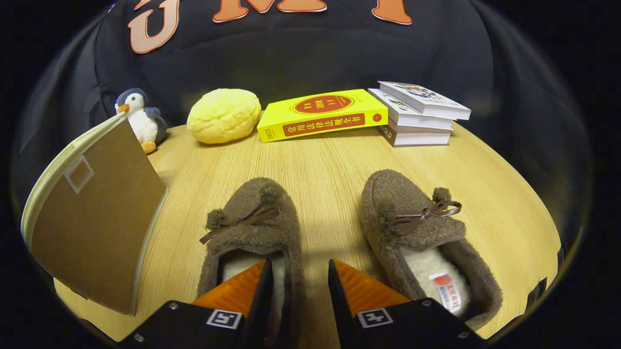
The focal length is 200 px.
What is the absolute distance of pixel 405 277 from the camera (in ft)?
0.36

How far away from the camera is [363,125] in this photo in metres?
0.39

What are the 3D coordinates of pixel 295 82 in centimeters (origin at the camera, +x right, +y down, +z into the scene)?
(-4.4, -34.8, 59.4)

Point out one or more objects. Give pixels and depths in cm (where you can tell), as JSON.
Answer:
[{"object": "wooden table", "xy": [326, 163], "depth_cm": 33.4}, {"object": "yellow bun-shaped cushion", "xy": [224, 116], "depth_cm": 35.1}, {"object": "storage box", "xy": [95, 218]}, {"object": "penguin plush", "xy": [141, 118], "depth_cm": 36.4}, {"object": "yellow book", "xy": [323, 116], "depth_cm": 37.2}]

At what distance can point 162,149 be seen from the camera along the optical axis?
1.374 feet

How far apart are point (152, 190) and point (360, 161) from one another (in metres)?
0.35

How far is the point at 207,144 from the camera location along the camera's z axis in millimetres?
415

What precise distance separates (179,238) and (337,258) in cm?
19.7

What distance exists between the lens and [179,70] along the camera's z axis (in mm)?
505

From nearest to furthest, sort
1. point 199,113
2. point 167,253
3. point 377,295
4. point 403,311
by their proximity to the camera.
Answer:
point 403,311 → point 377,295 → point 167,253 → point 199,113

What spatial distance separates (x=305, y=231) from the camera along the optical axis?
0.22 metres

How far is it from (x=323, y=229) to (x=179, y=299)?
0.625 feet

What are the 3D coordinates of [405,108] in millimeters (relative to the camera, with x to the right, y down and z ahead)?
(211, -168, 384)

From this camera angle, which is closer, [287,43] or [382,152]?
[382,152]

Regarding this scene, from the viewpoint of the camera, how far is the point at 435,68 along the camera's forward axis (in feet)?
1.82

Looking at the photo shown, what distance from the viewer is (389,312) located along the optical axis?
61 mm

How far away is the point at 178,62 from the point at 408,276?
0.85 meters

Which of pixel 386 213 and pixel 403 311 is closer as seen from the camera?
pixel 403 311
